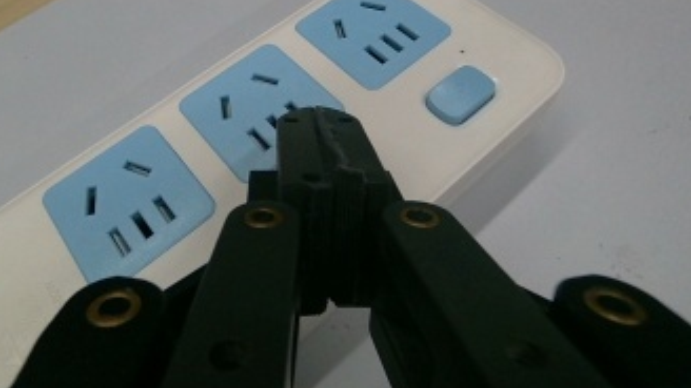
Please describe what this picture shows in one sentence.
A black robotic gripper with closed jaws is positioned in front of a white power strip that has light blue socket panels and a blue switch, resting on a pale surface.
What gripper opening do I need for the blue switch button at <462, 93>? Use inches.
0.5 in.
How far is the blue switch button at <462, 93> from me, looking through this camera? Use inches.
4.7 in.
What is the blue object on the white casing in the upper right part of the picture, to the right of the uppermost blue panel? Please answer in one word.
Switch
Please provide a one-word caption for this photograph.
Electronics
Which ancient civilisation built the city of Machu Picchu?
The Inca civilisation
